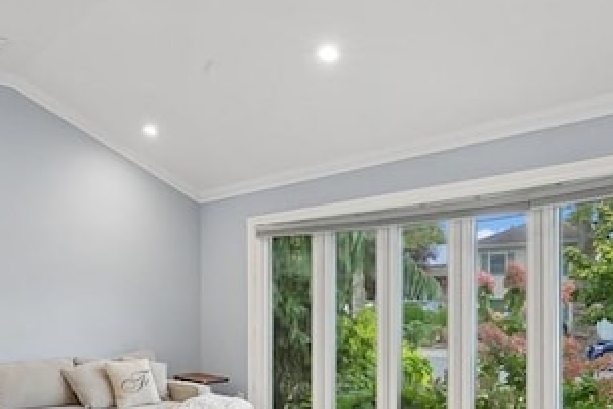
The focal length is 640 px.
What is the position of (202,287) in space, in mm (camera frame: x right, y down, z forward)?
(-1055, 837, 6331)

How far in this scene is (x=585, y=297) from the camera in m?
4.16

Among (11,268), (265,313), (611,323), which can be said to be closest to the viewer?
(611,323)

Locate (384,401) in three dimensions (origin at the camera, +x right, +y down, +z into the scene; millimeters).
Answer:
(577, 1526, 4970)

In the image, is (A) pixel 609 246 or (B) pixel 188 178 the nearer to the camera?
(A) pixel 609 246

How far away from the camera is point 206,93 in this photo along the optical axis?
15.5 feet

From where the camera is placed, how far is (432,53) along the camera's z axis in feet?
12.7

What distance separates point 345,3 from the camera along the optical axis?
11.8 feet

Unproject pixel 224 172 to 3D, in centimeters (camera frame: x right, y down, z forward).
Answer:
(-76, -29, 585)

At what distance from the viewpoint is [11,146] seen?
16.5 ft

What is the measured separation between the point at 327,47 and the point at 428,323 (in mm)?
2158

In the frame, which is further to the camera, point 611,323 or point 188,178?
point 188,178

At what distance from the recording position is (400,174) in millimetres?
4940

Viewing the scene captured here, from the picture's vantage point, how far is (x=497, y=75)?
3945 millimetres

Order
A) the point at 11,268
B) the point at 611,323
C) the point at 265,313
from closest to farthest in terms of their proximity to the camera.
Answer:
the point at 611,323 < the point at 11,268 < the point at 265,313

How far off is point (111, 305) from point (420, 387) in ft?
8.91

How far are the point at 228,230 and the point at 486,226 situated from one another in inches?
95.8

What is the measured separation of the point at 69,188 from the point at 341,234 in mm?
2377

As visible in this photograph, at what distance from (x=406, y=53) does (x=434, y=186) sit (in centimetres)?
114

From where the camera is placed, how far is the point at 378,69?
409 centimetres

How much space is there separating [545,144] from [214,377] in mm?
3345

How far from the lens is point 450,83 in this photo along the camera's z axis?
13.4ft

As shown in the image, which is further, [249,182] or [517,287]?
[249,182]
